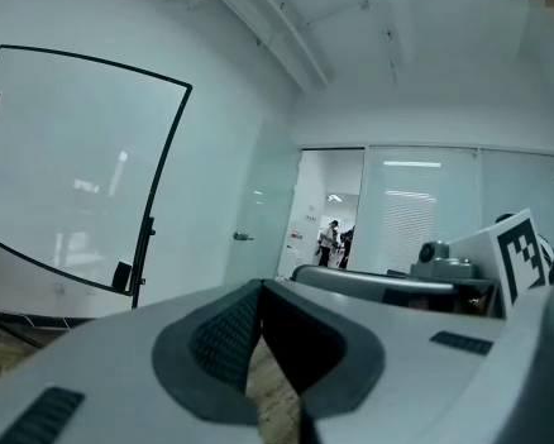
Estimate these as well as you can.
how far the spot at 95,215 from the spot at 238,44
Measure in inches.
about 86.4 inches
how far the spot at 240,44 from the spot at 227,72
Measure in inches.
about 19.0 inches
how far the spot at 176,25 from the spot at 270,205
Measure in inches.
about 80.9 inches
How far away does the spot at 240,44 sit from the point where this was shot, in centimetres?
about 154.2 centimetres
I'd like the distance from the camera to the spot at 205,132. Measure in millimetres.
about 1508 millimetres
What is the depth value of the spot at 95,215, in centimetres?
about 52.4 centimetres
